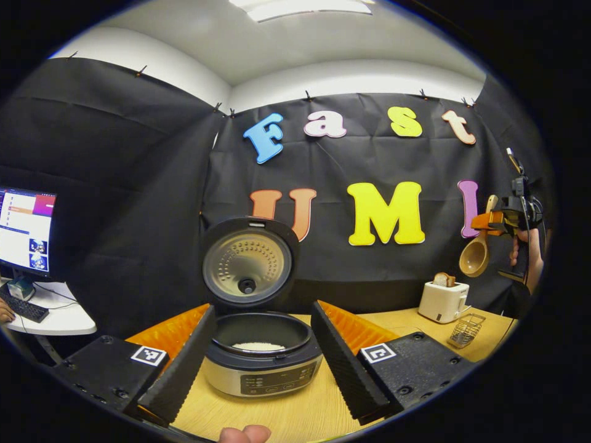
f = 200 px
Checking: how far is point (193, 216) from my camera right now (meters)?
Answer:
About 0.950 m from the camera.
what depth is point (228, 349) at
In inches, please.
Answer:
Somewhere near 9.2 in.
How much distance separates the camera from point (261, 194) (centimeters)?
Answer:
About 96.8 cm from the camera.
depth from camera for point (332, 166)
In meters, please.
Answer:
0.892 m from the camera.
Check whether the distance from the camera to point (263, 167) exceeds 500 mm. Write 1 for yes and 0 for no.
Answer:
1
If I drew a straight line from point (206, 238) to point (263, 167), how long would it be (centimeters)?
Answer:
It comes to 77.5 cm.
